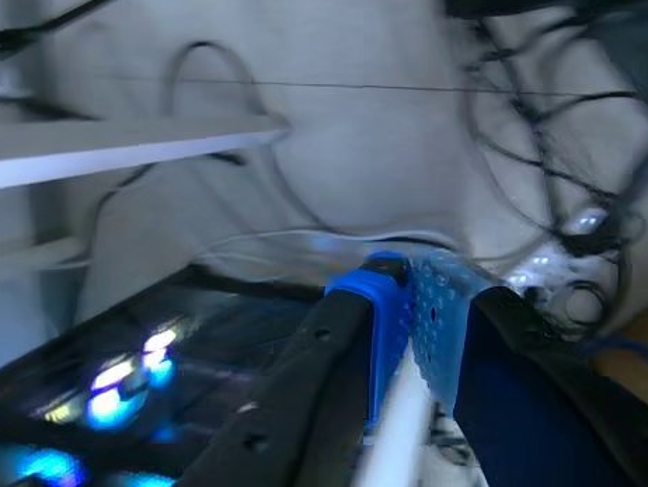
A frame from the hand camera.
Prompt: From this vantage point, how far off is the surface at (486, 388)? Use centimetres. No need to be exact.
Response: roughly 9 centimetres

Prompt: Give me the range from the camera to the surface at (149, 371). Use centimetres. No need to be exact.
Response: roughly 77 centimetres

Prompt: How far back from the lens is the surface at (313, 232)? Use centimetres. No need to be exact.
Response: roughly 88 centimetres

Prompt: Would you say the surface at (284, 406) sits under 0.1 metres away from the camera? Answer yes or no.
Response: yes

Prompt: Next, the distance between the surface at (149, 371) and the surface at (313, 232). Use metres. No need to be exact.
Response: roughly 0.31 metres

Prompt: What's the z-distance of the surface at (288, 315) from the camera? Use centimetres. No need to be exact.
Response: roughly 79 centimetres

